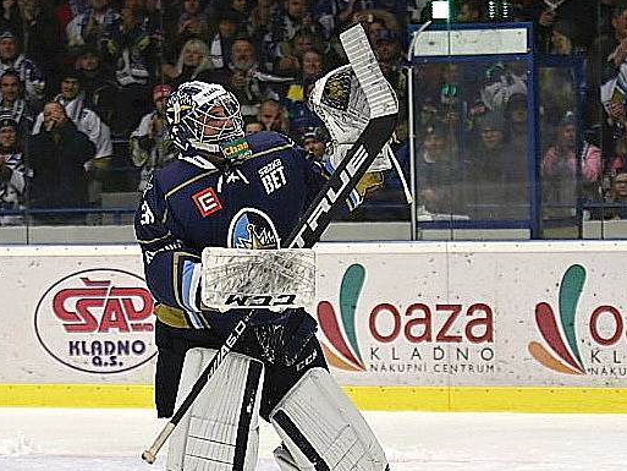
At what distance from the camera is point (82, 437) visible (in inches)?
635

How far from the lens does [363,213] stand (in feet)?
59.4

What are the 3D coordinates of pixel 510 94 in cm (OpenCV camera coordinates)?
(98, -70, 1801)

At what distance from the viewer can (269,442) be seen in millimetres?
15833

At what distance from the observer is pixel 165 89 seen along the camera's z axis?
1898 cm

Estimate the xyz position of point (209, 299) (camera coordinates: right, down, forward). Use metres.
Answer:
(-0.25, 0.15, 8.63)

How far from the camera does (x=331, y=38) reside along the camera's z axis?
1872cm

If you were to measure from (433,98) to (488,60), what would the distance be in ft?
1.09

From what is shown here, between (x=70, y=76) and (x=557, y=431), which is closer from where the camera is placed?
(x=557, y=431)

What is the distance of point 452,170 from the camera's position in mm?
18024

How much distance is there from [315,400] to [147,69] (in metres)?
10.0

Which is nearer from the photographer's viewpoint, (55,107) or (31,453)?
(31,453)

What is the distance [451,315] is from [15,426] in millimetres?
2149

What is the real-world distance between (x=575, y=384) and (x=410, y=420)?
2.70 ft

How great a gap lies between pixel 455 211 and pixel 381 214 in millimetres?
384

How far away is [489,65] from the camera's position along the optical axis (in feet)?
59.4

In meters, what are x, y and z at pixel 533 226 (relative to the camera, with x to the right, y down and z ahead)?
(1.07, -0.04, 17.58)

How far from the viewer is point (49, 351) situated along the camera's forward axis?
1826cm

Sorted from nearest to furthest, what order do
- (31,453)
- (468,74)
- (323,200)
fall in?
(323,200), (31,453), (468,74)

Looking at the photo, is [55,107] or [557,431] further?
[55,107]

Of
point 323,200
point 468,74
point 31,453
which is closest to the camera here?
point 323,200

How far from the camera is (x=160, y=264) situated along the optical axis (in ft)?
29.2

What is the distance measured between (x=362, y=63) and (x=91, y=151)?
10359 mm
